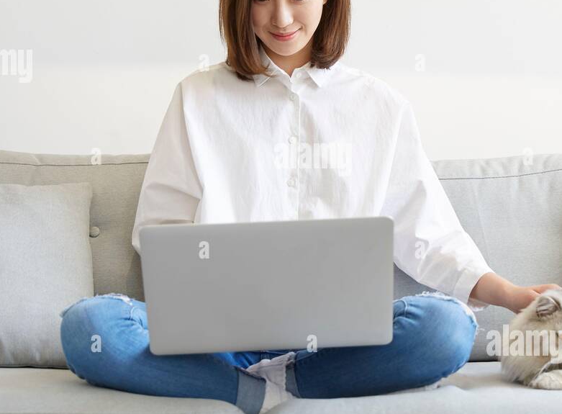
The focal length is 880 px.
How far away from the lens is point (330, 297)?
1.39 meters

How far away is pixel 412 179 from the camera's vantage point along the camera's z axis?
201 centimetres

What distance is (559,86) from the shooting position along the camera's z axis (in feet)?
9.24

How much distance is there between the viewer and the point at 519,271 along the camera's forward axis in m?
2.15

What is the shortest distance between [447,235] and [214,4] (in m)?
1.25

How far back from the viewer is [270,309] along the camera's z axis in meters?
1.38

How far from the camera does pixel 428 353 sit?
1.58 meters

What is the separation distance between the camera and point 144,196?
6.70 ft

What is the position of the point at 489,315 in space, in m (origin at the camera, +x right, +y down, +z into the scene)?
(0.50, 0.26, 2.12)

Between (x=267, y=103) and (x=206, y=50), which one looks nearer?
(x=267, y=103)

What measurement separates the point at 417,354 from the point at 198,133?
0.75 meters

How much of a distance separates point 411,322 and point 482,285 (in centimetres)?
29

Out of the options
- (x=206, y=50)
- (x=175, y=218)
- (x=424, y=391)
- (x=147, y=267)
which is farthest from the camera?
(x=206, y=50)

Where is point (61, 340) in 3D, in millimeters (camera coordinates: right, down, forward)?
(-441, 269, 1796)

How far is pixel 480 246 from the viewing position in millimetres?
2171

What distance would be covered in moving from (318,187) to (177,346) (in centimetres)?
66

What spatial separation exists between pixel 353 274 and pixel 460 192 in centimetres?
94

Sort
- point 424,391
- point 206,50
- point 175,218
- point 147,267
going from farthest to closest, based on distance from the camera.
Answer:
point 206,50 > point 175,218 > point 424,391 > point 147,267

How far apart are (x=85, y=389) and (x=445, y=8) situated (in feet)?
5.75

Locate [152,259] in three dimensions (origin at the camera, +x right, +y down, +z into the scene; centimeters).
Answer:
(-20, 8, 136)

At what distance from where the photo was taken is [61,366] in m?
2.08

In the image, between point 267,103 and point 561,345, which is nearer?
point 561,345

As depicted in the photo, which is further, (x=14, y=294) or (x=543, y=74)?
(x=543, y=74)
